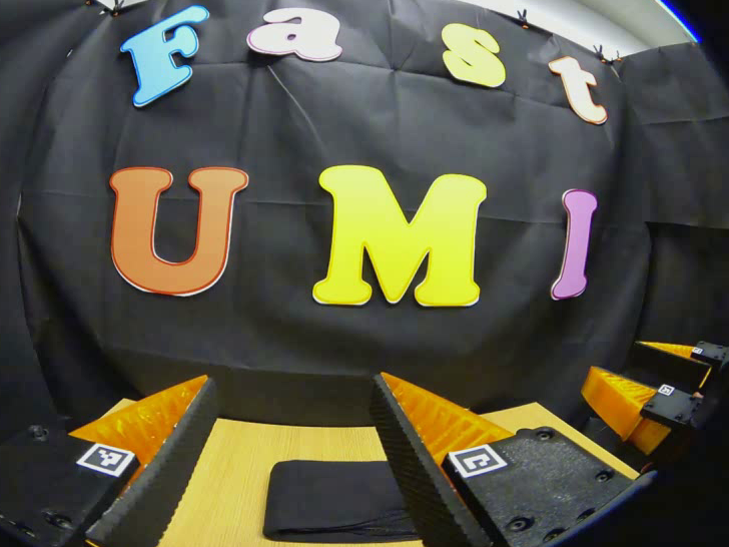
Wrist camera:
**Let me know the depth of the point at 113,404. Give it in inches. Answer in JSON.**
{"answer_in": 23.8}

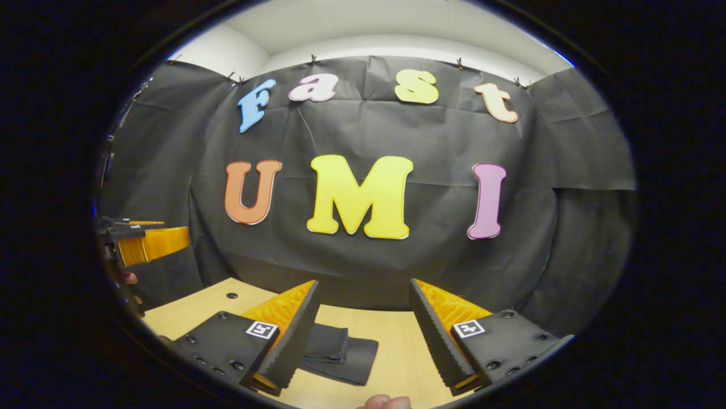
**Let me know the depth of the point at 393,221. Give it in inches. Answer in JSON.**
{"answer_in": 23.1}

